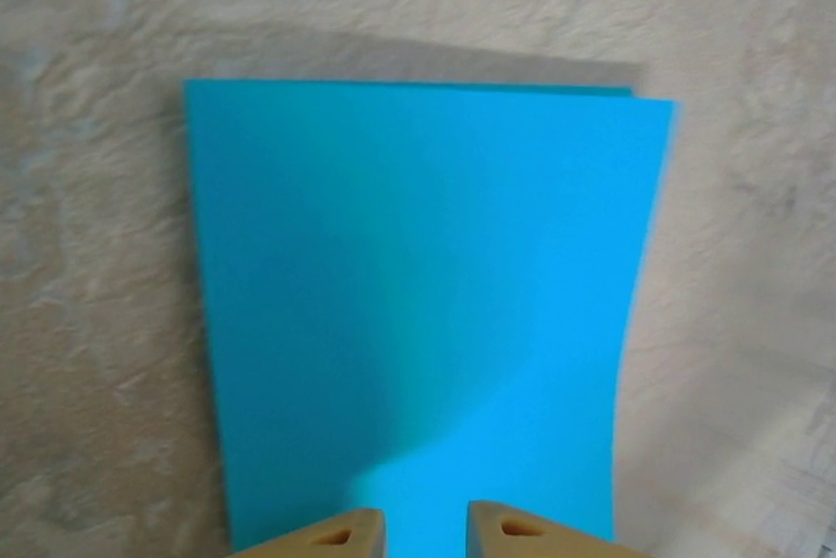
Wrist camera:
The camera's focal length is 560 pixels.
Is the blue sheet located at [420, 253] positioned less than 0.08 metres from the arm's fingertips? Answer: Yes
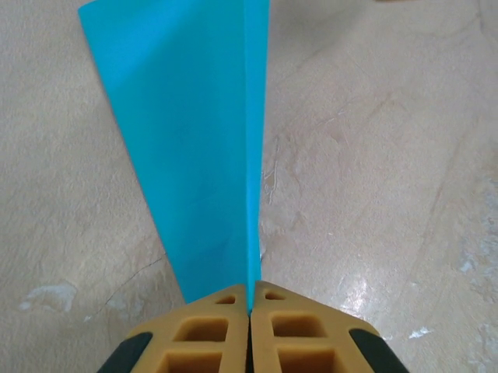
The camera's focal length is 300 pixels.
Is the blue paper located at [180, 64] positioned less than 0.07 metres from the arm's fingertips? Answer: No
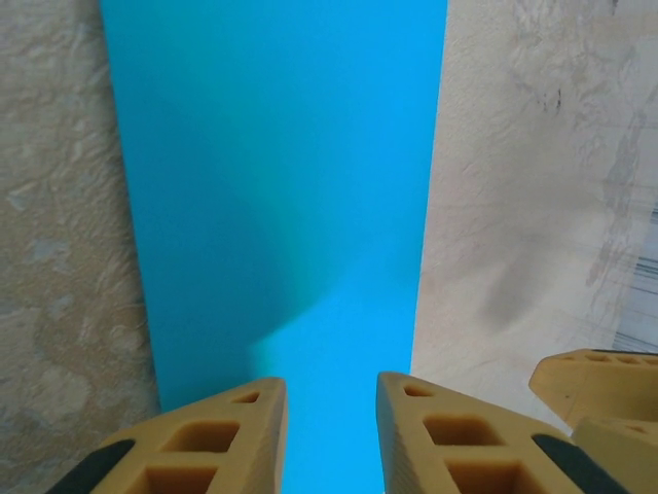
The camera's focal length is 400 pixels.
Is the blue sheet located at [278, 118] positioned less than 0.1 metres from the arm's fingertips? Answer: Yes
